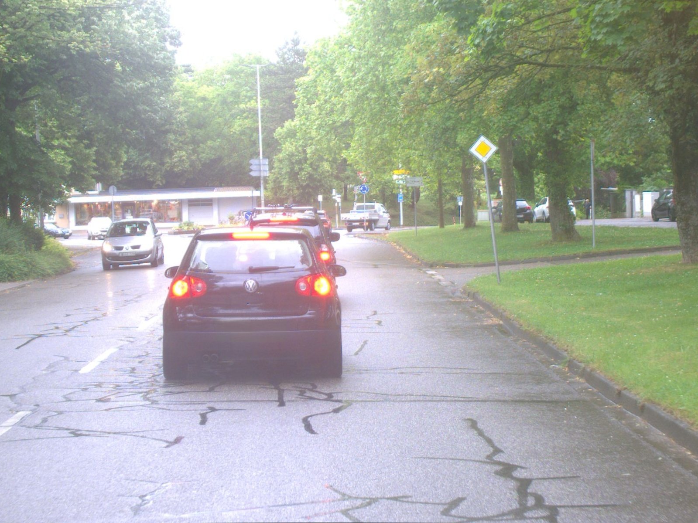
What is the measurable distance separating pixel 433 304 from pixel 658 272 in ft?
17.3

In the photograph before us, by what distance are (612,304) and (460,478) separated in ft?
44.4

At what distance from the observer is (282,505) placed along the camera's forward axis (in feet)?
26.6

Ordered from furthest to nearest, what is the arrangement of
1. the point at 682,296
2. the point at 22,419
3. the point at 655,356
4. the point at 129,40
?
the point at 129,40 → the point at 682,296 → the point at 655,356 → the point at 22,419

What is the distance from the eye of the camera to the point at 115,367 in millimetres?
15719

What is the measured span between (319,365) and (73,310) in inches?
501

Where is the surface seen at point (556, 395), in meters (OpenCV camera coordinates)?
(1.79, 1.16, 12.97)

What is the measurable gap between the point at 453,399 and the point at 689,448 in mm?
3054

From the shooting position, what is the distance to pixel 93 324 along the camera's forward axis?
22.1m

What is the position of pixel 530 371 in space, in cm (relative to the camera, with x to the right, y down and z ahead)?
(185, 111, 1528)

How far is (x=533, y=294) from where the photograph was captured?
84.1ft

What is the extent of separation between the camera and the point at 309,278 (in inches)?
542

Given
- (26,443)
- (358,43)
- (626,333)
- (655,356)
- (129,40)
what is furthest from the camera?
(358,43)

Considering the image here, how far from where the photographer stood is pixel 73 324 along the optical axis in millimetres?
22467

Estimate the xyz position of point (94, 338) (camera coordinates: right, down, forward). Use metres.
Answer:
(-3.35, 1.00, 19.59)

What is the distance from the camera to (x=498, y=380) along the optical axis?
14.3 meters

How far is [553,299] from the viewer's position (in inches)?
942

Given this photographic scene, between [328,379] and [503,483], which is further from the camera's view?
[328,379]

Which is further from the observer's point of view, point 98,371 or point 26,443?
point 98,371

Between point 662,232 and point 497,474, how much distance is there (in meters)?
39.8

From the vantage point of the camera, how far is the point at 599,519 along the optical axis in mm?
7763

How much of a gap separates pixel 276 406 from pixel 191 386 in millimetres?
1640

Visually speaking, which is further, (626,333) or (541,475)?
(626,333)
